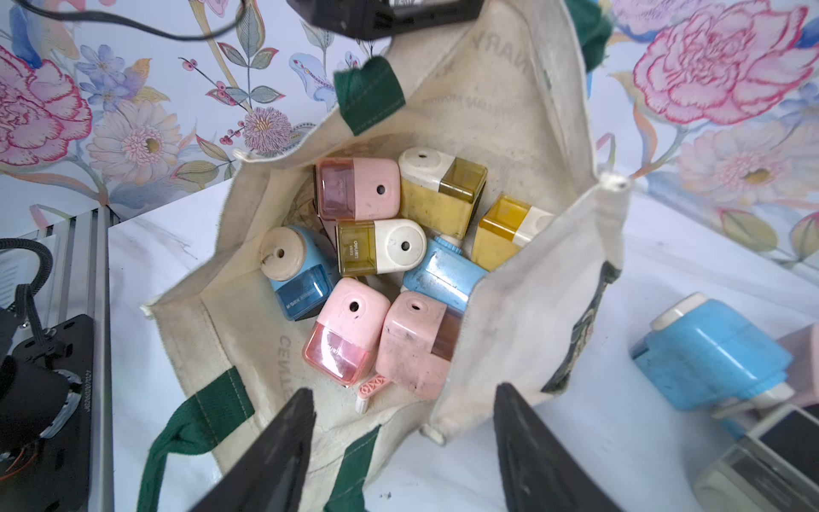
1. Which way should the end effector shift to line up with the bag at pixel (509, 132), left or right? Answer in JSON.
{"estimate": "right"}
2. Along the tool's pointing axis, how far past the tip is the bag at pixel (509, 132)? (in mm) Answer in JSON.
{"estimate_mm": 186}
